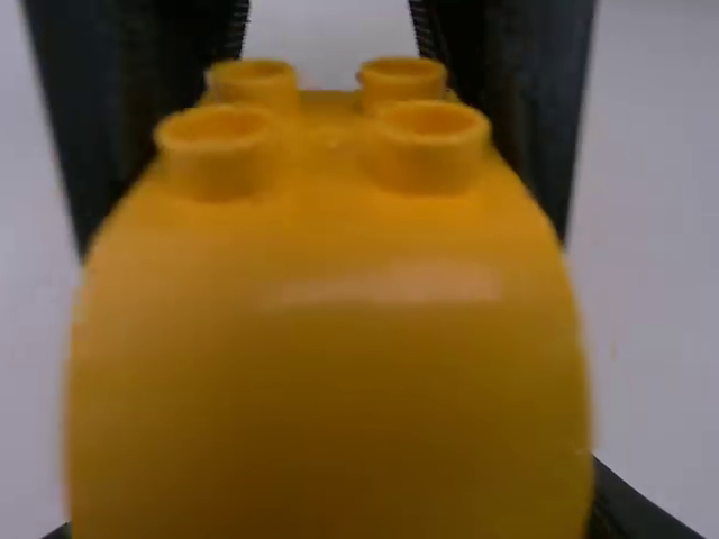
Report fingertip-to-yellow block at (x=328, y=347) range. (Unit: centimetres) 5.5 centimetres
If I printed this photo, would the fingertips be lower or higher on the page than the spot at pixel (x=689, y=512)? higher
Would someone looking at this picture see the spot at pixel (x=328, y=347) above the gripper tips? yes
